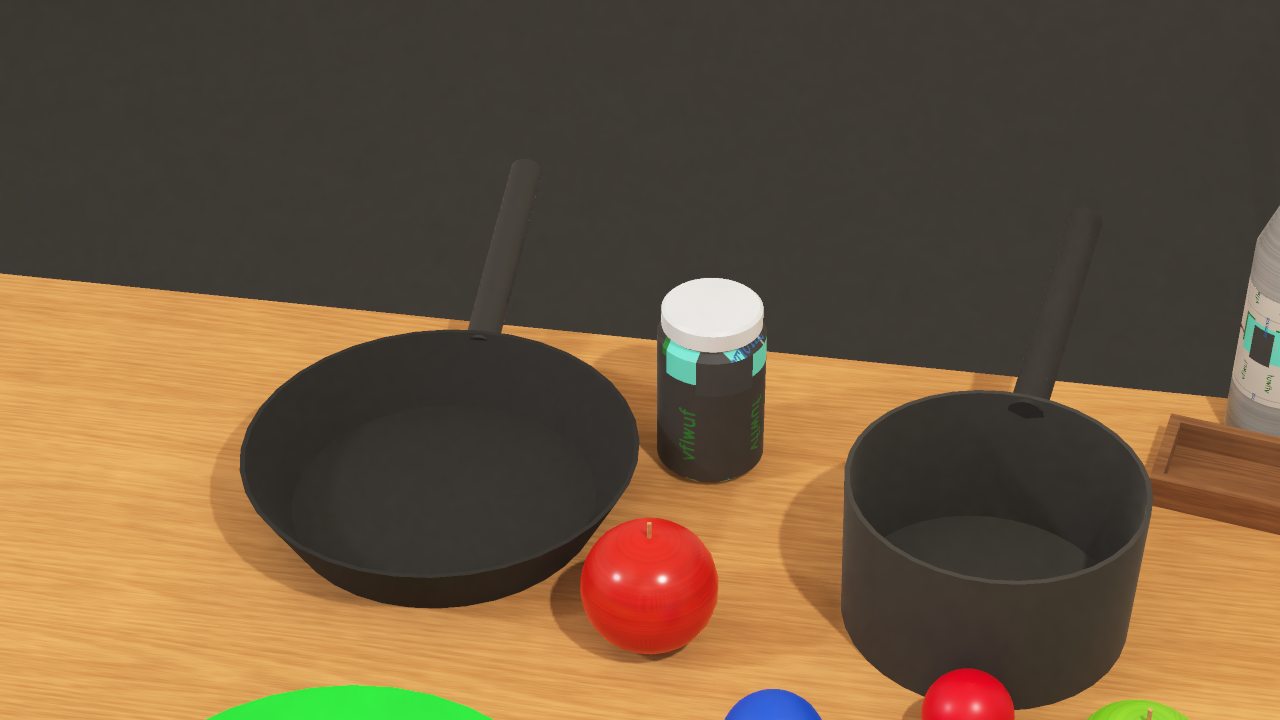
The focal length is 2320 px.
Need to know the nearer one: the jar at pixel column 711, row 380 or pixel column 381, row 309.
the jar at pixel column 711, row 380
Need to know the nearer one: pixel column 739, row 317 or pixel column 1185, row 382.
pixel column 739, row 317
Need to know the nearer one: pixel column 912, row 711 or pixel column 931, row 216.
pixel column 912, row 711
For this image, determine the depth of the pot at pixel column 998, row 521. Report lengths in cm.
around 140cm
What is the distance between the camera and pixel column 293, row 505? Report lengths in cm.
around 141cm
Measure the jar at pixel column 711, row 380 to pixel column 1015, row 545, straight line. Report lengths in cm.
around 21cm
